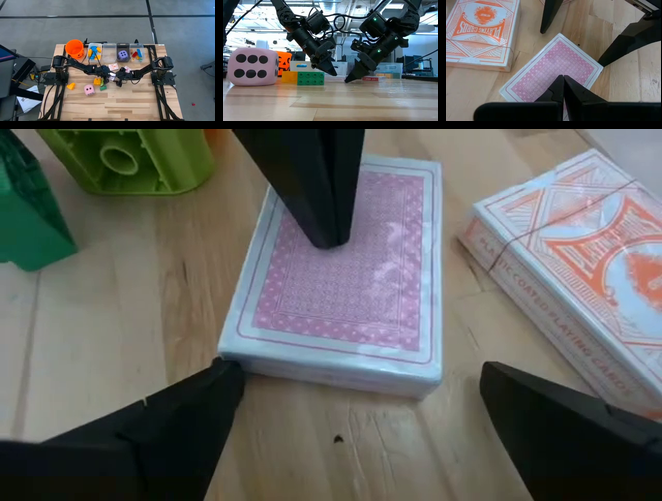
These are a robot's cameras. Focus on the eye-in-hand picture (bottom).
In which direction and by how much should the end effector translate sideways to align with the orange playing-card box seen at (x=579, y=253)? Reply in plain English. The left/right displacement of the orange playing-card box seen at (x=579, y=253) relative to the tool tip is 7 cm to the right.
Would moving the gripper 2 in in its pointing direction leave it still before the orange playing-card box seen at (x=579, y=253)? No.
